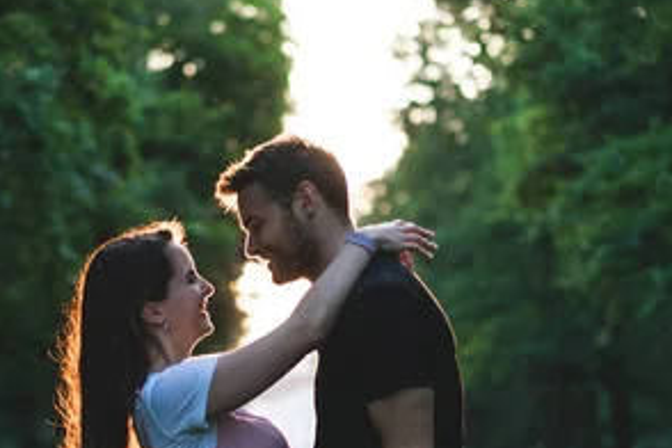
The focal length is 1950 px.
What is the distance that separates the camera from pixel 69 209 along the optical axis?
36.8 m

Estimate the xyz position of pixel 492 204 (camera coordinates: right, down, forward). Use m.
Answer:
(4.86, -0.60, 61.03)

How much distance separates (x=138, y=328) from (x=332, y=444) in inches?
21.8

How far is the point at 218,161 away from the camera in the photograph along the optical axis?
4708 cm

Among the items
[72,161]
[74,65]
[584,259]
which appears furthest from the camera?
[584,259]

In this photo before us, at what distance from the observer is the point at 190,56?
4859 centimetres

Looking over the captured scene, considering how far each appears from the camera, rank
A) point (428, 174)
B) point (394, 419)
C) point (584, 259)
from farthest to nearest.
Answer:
point (428, 174)
point (584, 259)
point (394, 419)

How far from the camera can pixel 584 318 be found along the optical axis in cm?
5892

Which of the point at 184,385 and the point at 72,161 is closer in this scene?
the point at 184,385

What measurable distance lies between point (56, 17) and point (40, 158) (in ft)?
20.9

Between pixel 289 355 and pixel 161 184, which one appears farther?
pixel 161 184

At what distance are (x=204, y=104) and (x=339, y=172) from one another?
4448 centimetres

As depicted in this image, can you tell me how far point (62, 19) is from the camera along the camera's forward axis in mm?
27134

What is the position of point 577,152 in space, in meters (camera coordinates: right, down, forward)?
(4.89, -1.46, 39.99)

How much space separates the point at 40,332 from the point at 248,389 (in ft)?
132

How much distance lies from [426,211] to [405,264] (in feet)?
208

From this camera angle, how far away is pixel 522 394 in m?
78.3

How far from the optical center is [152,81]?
45435mm

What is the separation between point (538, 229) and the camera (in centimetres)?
4572

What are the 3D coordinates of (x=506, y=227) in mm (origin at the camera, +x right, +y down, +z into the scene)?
(5178, 109, 59799)

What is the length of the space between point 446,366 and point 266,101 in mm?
45357

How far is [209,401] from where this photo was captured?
171 inches

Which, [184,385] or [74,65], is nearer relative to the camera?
[184,385]
